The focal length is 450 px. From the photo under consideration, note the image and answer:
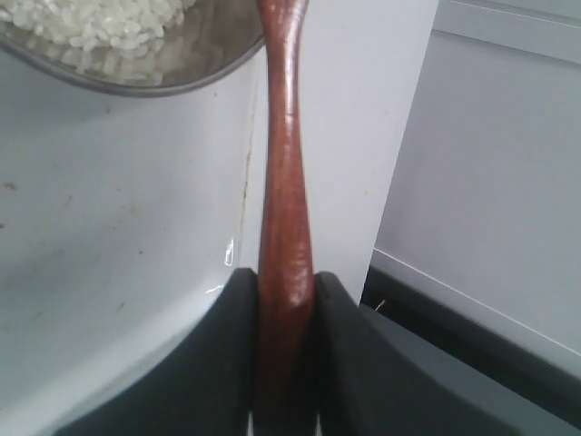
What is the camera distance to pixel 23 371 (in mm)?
200

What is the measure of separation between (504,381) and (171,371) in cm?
95.8

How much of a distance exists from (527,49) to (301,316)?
0.694 meters

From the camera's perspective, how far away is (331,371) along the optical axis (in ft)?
0.263

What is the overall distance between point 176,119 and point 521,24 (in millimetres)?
608

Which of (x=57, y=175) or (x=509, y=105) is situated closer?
(x=57, y=175)

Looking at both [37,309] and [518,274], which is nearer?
[37,309]

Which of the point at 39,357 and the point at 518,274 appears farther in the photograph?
the point at 518,274

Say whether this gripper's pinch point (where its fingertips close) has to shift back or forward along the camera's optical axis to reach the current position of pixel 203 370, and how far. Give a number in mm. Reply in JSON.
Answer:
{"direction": "back", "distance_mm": 46}

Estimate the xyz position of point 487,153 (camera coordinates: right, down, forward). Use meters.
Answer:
(0.324, -0.073, 0.735)

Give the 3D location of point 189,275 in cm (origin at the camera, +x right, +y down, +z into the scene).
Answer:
(-6.1, 4.7, 27.5)

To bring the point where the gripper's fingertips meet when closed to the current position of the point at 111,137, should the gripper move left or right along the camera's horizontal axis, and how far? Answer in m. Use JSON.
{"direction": "left", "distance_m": 0.077}

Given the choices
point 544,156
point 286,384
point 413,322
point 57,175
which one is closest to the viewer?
point 286,384

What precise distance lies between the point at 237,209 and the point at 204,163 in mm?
50

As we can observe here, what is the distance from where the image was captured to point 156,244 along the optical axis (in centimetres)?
24.2

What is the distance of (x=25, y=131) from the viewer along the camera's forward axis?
0.545 feet

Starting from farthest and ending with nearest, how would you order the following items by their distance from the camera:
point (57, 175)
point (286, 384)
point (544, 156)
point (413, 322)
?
1. point (413, 322)
2. point (544, 156)
3. point (57, 175)
4. point (286, 384)

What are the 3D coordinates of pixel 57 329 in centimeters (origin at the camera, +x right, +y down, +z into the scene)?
(-10.6, 6.0, 20.7)

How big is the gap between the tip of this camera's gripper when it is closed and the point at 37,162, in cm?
11.9

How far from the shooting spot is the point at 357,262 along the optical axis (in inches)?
20.80

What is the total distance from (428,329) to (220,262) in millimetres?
747

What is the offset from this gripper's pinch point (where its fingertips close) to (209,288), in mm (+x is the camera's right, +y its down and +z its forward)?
(-52, 28, 176)

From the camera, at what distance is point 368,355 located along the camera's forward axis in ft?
0.254

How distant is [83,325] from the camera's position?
0.219m

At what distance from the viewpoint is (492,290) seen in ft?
2.695

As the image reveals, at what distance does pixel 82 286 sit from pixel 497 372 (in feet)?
2.880

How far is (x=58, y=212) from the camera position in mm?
188
